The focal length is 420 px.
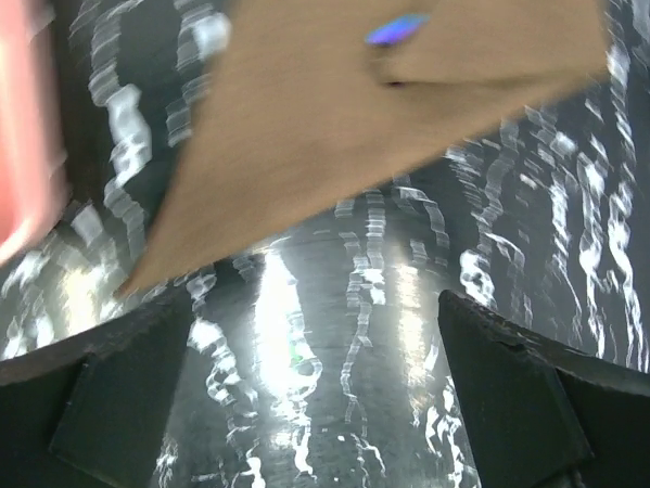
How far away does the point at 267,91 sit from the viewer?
0.281 meters

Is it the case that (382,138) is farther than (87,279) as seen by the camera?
Yes

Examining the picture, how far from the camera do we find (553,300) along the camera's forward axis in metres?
0.373

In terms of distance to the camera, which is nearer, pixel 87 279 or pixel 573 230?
pixel 87 279

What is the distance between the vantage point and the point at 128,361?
0.099 meters

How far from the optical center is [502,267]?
13.90 inches

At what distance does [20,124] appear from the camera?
0.171 metres

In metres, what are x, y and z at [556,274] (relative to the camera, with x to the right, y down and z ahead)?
(0.205, 0.027, 0.373)

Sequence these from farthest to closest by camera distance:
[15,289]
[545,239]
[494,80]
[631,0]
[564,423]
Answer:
[631,0] > [545,239] > [494,80] > [15,289] > [564,423]

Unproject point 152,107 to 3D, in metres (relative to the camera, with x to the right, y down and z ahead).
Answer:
(-0.107, -0.084, 0.260)

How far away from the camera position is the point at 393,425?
12.61 inches

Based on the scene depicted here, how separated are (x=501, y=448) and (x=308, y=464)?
0.753ft

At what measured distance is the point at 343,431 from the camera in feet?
1.006

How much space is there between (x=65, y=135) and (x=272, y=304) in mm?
162

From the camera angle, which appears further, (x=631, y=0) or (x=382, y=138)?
(x=631, y=0)

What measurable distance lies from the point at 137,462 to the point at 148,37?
0.247 m

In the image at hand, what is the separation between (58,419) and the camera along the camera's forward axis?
0.237 feet

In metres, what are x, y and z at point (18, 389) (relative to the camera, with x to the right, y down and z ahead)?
(-0.046, 0.022, 0.062)

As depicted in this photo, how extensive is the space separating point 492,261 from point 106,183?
0.953 ft

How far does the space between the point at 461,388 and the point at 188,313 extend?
0.309 feet

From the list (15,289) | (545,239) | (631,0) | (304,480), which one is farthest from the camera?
(631,0)

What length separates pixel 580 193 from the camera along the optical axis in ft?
1.251

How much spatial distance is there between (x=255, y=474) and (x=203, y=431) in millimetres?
49
